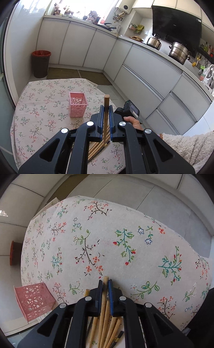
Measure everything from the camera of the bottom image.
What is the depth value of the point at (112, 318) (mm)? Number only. 119
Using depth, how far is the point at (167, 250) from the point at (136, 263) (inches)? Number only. 2.1
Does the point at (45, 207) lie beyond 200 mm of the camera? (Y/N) Y
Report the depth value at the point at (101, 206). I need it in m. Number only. 0.124
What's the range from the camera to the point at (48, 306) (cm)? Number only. 15.2
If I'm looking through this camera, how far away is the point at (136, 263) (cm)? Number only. 11.1
